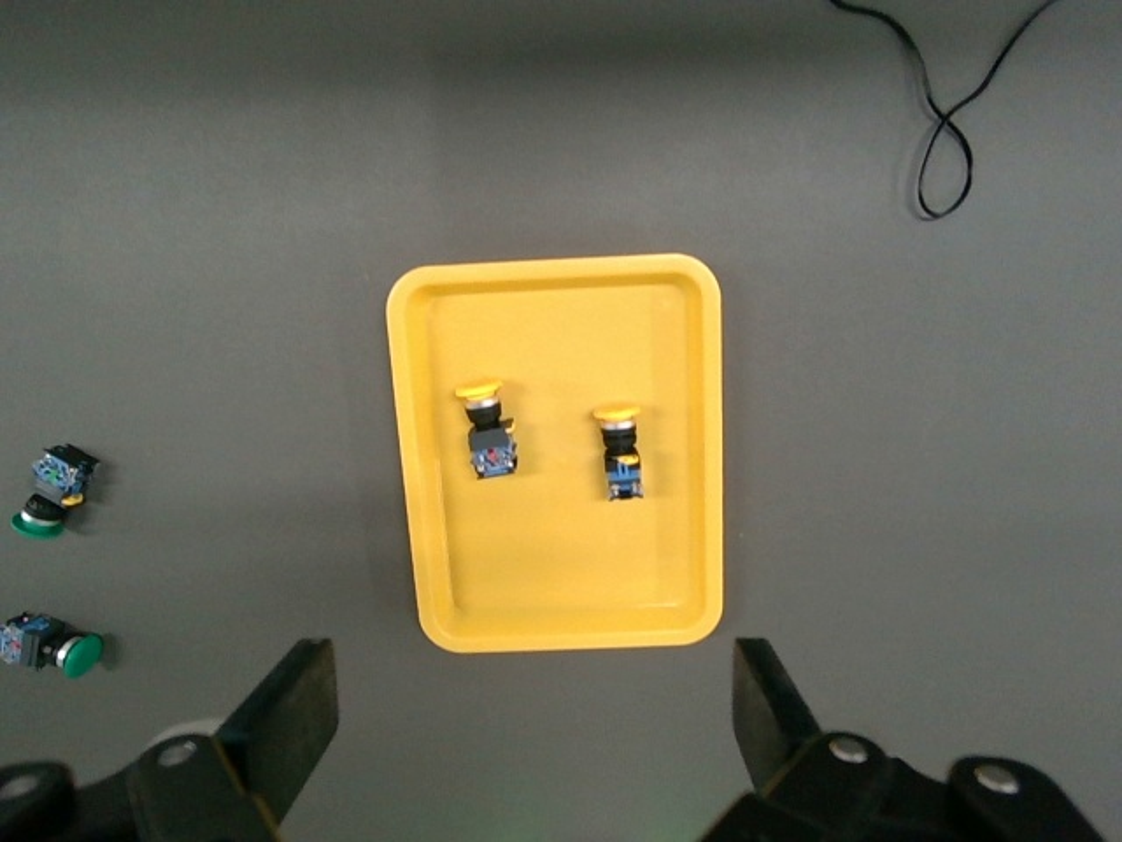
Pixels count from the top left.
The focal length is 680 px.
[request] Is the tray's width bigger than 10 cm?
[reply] yep
